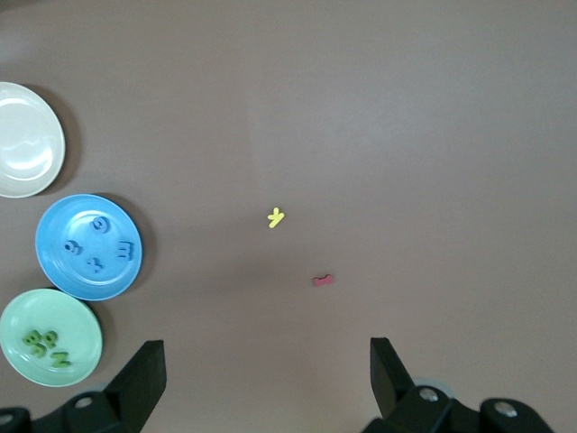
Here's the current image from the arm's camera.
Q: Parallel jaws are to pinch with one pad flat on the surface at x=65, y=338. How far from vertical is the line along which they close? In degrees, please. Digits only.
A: 2
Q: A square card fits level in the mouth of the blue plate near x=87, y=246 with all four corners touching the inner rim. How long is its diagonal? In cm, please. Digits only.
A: 18.0
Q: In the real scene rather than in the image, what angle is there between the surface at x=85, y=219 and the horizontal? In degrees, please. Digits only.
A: 2
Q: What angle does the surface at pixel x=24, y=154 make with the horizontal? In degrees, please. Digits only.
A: 2
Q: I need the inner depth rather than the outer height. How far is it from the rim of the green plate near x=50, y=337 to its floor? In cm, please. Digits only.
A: 1.5
